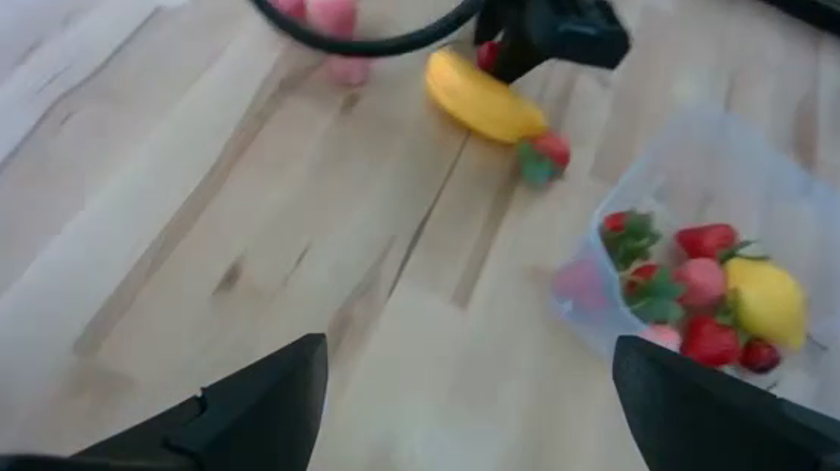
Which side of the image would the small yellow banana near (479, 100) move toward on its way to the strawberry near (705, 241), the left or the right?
Right

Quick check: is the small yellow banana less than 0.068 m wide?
Yes

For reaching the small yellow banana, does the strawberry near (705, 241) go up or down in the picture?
Up

